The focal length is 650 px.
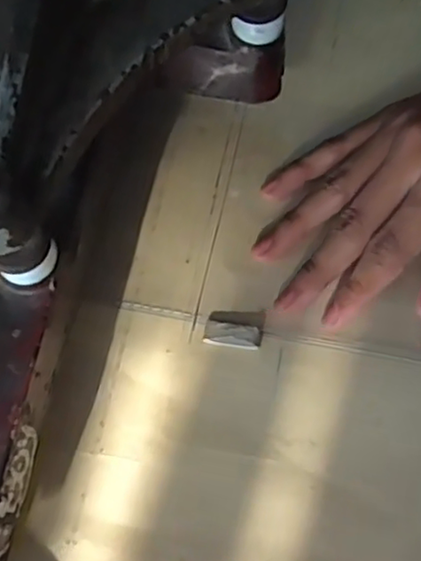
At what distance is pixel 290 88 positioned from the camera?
34.6 centimetres

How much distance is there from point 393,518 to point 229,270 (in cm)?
13.3

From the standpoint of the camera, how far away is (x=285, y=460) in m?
0.280

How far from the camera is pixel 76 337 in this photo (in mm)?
302

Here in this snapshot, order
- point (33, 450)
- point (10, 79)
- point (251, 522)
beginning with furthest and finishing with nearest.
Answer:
1. point (251, 522)
2. point (33, 450)
3. point (10, 79)

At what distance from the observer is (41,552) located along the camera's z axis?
0.272 m

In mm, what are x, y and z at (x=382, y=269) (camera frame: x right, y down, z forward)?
(74, -4, 282)

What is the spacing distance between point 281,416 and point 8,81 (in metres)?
0.171

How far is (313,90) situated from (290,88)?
0.040ft

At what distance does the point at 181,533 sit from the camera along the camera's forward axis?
271mm

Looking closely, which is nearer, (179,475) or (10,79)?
(10,79)

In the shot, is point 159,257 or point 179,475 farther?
point 159,257

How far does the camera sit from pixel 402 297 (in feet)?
0.994

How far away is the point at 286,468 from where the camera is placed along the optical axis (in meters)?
0.278

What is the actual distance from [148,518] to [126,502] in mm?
12

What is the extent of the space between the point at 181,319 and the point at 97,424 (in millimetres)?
61

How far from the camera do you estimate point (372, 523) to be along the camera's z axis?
0.878 feet

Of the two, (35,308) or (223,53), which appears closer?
(35,308)

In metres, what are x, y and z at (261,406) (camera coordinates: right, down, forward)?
(0.023, 0.056, 0.289)

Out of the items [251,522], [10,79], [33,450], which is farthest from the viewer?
[251,522]

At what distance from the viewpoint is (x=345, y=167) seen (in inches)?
11.89

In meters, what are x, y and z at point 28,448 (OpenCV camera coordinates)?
(-0.069, 0.063, 0.245)

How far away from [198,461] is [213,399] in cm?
2.8
